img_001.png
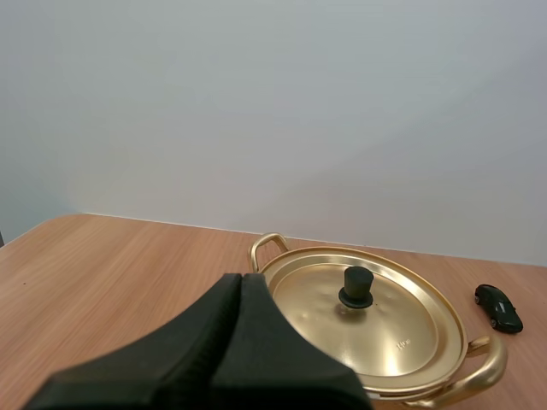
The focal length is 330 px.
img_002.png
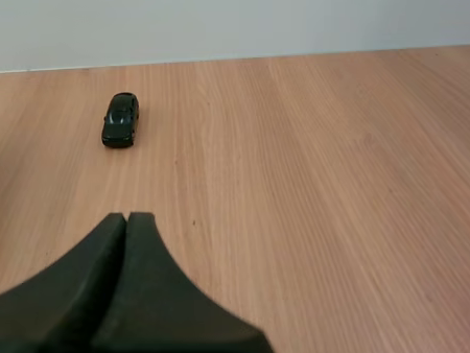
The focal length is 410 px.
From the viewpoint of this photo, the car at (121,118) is three hundred sixty-five millimetres away.
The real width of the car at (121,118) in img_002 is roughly twenty-nine millimetres.
